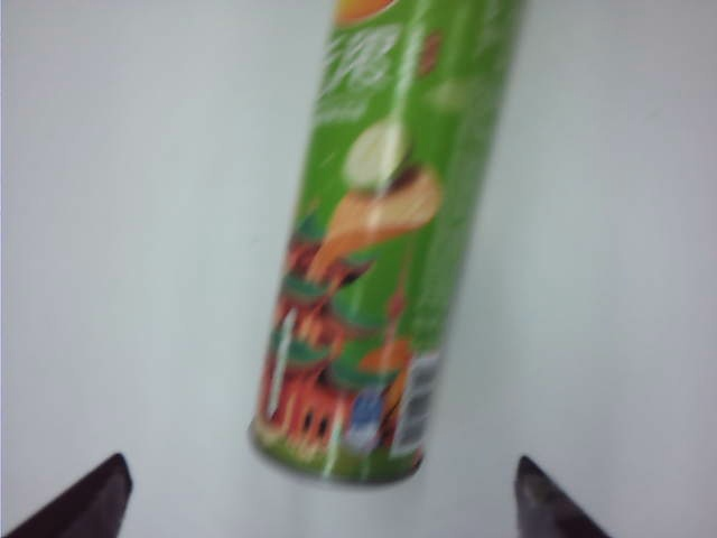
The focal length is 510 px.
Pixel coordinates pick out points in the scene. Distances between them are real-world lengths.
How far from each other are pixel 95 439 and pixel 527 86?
0.272 meters

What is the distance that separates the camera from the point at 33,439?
0.275m

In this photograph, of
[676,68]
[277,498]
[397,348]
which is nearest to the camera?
[397,348]

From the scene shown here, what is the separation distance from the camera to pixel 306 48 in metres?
0.238

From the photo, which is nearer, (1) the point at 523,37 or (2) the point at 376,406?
(2) the point at 376,406

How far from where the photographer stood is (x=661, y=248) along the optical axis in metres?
0.207

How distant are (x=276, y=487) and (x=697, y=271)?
0.208 meters

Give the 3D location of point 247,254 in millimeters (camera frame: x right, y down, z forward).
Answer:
(-59, -7, 247)

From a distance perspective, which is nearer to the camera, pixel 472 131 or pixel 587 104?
pixel 472 131

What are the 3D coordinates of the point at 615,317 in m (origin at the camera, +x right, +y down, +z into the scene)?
(0.102, 0.020, 0.211)

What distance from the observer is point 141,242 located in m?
0.259

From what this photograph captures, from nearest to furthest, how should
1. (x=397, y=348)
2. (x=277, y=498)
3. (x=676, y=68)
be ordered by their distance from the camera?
(x=397, y=348), (x=676, y=68), (x=277, y=498)

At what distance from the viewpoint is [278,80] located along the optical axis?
0.242m

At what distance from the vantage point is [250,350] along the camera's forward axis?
9.73 inches

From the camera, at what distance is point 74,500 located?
0.079 metres

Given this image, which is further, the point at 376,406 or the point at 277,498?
the point at 277,498

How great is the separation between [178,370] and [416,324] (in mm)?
144

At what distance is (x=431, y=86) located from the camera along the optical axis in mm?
161

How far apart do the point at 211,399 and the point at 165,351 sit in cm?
3.4

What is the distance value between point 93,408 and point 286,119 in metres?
0.179

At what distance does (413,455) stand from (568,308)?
91mm

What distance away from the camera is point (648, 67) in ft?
0.676

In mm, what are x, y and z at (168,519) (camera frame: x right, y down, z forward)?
(-101, 126, 259)
